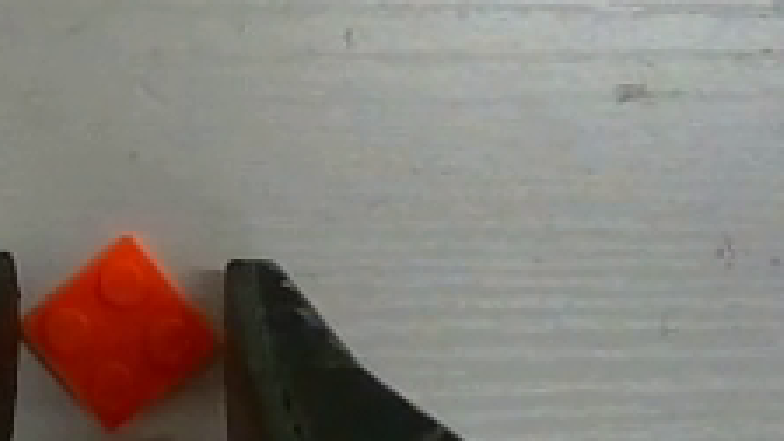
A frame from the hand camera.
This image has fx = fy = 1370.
The orange square lego at (110, 330) has a width of 16 millimeters.
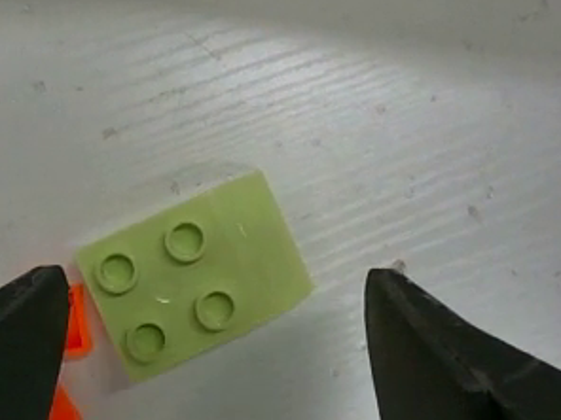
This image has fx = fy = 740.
The green block at (205, 269) has a width of 31 millimeters.
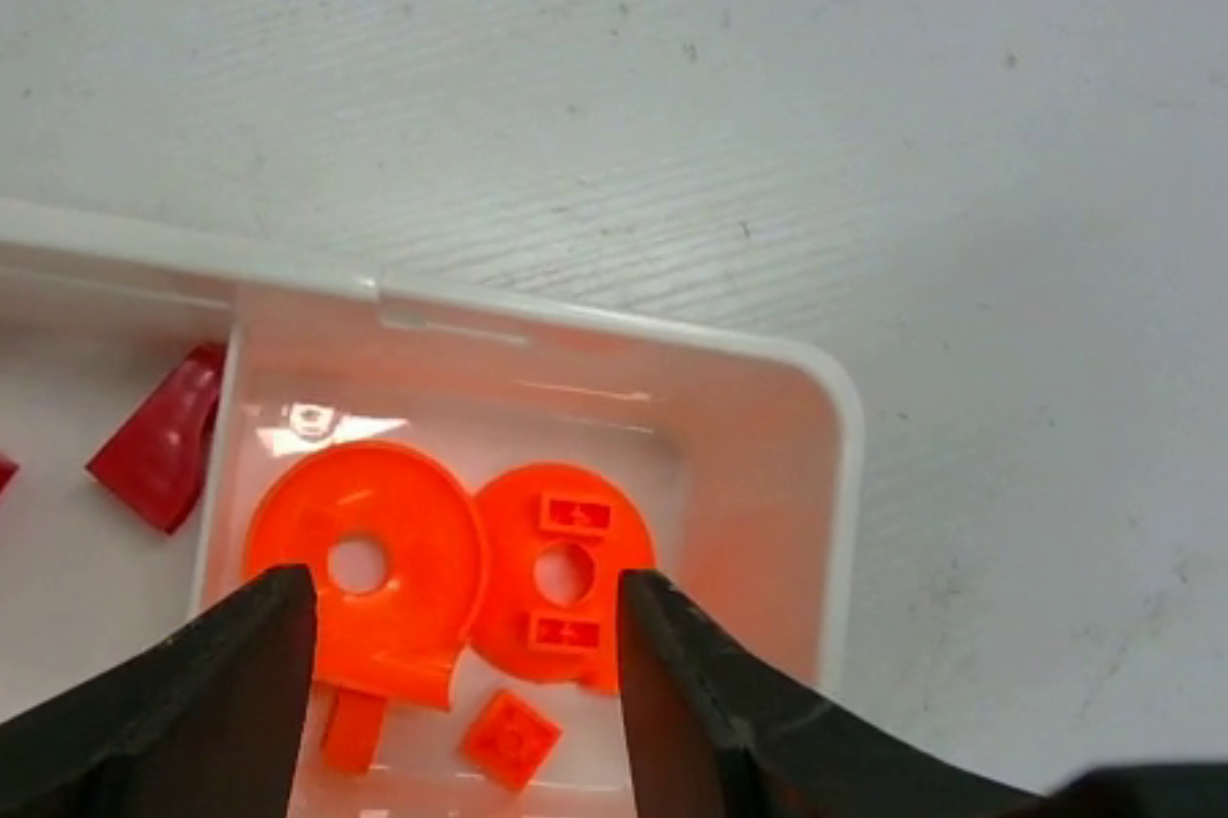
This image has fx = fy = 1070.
The small orange lego at (510, 740) has a width of 16 millimeters.
